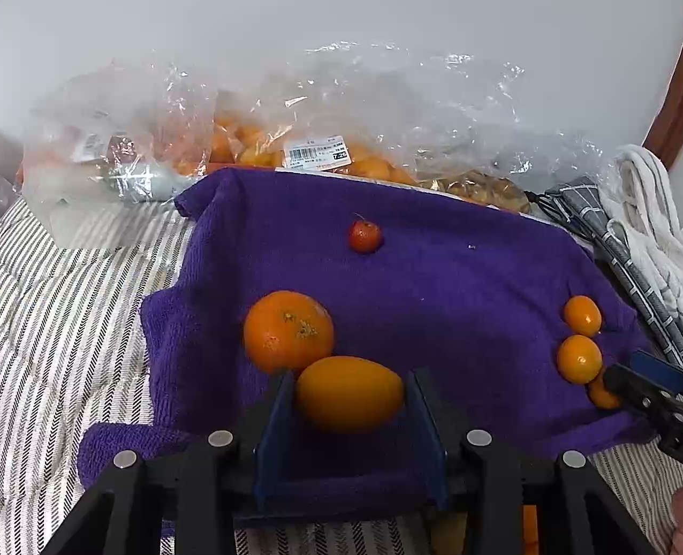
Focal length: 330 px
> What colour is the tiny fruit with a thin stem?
The tiny fruit with a stem is red.
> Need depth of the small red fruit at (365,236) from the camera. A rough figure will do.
~22 cm
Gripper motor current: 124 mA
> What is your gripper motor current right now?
My gripper motor current is 124 mA.
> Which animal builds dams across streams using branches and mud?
Beavers build dams across streams using branches and mud.
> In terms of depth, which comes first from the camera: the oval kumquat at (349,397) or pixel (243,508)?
Pixel (243,508)
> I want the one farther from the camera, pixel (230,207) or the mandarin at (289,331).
Pixel (230,207)
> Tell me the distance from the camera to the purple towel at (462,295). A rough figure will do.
~22 cm
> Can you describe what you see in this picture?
Several orange fruits and a tiny red one lie on a purple towel, with gripper jaws around an oval orange fruit in front and clear plastic bags of more orange items behind.
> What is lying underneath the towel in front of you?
The towel is lying on a striped fabric surface.
